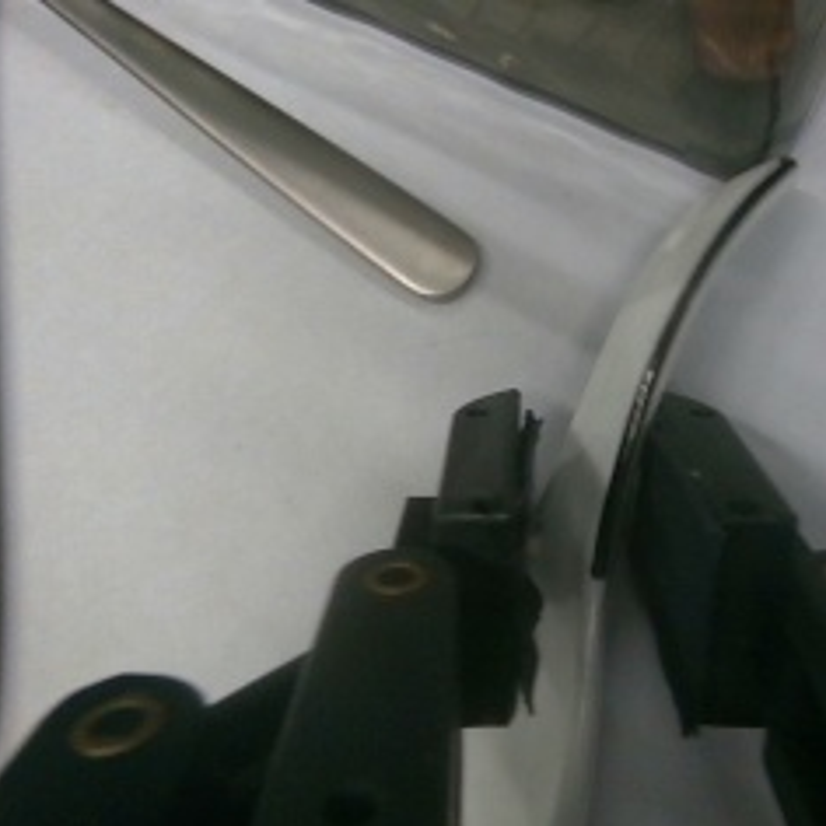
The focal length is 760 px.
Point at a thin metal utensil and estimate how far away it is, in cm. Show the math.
Position in the image: (397, 232)
Endpoints: (243, 162), (278, 110)
Apparent size = √((278 − 243)² + (162 − 110)²) = 63 px
Physical size ≈ 1.1 cm
Distance from the camera = focal length × physical size ÷ apparent size = 760 × 1.1 ÷ 63 = 13.3 cm
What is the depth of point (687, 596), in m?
0.076
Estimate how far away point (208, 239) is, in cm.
12.8
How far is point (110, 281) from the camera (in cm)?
12.8
